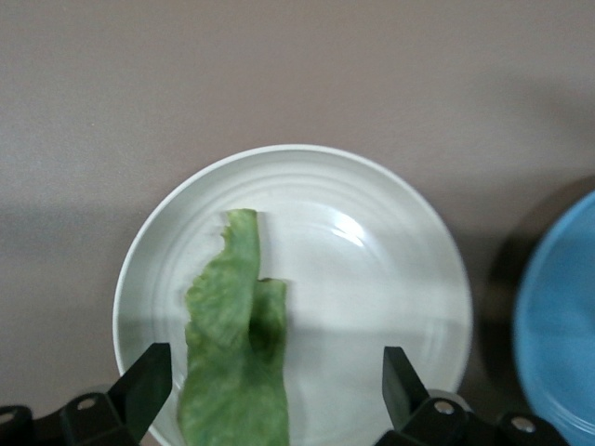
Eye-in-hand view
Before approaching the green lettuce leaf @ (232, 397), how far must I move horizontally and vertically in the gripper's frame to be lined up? 2.8 centimetres left, 3.8 centimetres down
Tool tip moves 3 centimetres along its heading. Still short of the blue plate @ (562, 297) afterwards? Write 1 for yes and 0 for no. 1
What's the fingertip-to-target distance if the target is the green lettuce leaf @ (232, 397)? 6.0 centimetres
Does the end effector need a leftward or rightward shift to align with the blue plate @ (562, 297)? right
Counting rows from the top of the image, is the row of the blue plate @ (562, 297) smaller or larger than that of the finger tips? smaller
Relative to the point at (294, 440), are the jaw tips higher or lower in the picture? higher
